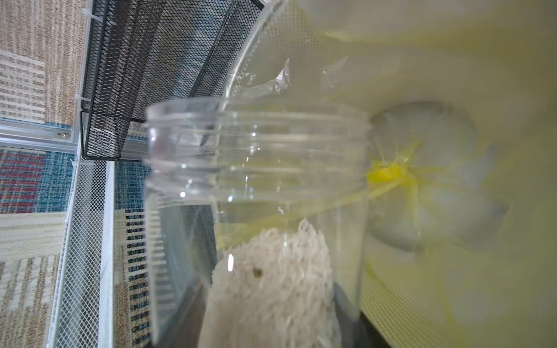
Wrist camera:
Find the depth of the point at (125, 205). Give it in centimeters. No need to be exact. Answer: 40
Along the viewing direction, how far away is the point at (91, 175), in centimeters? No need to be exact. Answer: 36
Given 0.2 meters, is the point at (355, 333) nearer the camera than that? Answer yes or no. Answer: Yes.
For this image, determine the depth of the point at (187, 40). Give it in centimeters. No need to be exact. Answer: 40
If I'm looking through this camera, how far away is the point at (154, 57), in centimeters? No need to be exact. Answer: 40
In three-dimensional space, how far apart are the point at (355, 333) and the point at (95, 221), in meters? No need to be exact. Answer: 0.41
